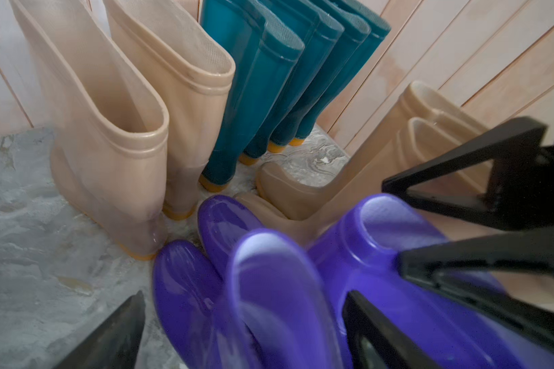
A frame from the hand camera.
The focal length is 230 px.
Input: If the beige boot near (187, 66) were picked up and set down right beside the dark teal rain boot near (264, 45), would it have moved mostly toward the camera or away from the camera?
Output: away from the camera
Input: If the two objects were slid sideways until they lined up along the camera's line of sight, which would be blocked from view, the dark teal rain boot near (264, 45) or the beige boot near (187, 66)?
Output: the dark teal rain boot
